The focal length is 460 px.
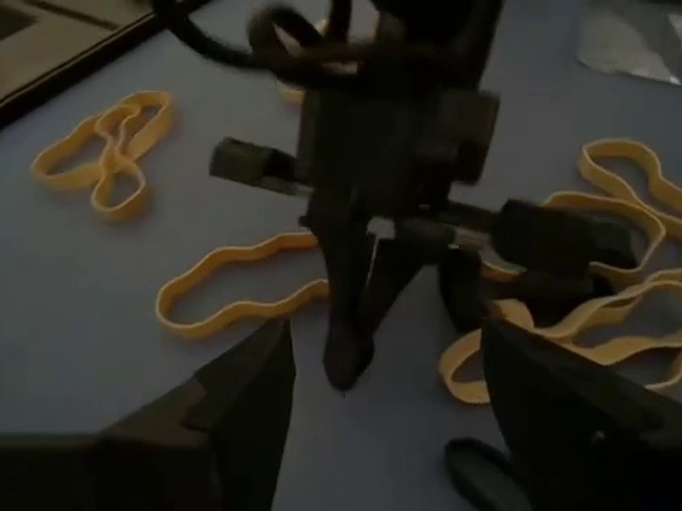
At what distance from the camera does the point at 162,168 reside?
0.405m

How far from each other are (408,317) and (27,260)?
0.949ft

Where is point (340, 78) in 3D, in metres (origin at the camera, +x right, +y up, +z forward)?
(0.000, 0.077, 0.201)

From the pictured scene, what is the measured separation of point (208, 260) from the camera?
32.1cm

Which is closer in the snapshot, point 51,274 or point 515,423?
point 515,423

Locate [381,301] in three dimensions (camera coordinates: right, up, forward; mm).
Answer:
(20, -23, 226)

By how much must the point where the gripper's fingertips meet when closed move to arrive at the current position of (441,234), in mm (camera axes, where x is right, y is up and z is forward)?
(34, 29, 101)

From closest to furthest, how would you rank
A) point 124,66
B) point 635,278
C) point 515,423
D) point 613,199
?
point 515,423 < point 635,278 < point 613,199 < point 124,66

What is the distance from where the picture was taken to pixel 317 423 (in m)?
0.252

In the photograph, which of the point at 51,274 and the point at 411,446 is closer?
the point at 411,446

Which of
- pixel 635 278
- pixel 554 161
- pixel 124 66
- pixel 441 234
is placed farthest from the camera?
pixel 124 66

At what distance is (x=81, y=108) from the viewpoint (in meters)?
0.481

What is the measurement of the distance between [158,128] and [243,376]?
41.3 centimetres

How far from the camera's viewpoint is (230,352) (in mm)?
84

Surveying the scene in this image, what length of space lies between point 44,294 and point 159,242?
0.281 ft

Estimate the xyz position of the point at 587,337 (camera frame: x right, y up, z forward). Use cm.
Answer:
(14.1, -4.7, 25.9)

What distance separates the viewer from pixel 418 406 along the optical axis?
25.2cm

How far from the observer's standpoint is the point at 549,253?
0.221m

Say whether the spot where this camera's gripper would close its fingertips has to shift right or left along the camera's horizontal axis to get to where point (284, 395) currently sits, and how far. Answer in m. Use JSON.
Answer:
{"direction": "left", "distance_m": 0.024}

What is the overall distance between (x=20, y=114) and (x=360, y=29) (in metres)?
0.377

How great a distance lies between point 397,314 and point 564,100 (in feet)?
0.897

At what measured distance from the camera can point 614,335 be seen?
0.853ft

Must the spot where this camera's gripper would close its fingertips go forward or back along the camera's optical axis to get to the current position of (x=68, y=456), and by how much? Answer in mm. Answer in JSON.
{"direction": "back", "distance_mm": 74}

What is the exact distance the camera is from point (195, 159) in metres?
0.408

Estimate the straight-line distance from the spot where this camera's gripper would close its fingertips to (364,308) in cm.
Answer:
12.0

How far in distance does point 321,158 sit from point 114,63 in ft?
1.468

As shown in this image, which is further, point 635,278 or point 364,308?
point 635,278
